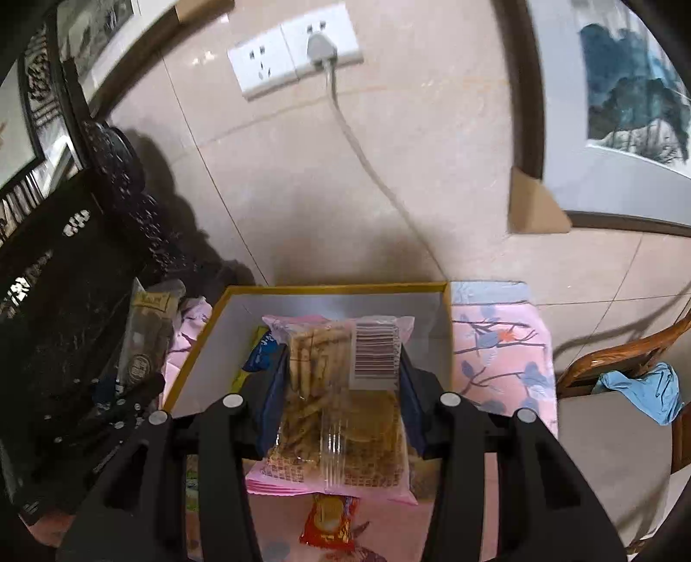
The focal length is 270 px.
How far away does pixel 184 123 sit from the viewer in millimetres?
330

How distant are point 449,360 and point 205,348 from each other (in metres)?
0.317

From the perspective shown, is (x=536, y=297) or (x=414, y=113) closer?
(x=414, y=113)

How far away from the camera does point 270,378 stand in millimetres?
90

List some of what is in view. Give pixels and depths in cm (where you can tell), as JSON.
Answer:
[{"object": "white barcode sticker", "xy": [375, 351]}, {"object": "red snack sachet", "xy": [331, 521]}, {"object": "white wall socket", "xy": [298, 48]}, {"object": "pink floral tablecloth", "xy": [497, 346], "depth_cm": 33.4}, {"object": "pink-edged biscuit packet", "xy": [337, 415], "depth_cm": 10.3}]

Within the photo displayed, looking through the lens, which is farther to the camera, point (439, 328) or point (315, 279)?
point (315, 279)

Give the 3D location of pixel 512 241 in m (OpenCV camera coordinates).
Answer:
(0.271, -0.067, 0.359)

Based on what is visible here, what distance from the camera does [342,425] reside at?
10.2 centimetres

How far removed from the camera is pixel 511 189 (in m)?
0.296

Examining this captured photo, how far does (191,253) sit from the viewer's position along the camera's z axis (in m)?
0.453

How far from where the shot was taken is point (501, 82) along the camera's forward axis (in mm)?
205

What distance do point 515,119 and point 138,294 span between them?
17.76 inches

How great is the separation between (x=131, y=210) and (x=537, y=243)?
28.91 inches

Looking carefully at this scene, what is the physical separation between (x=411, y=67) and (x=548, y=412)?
0.458 m

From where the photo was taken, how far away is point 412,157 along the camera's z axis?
1.031 feet

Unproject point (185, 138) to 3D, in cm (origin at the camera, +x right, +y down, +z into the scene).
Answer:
(-27.3, -25.0, 35.2)

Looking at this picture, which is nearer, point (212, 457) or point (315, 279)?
point (212, 457)

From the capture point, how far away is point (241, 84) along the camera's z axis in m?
0.272
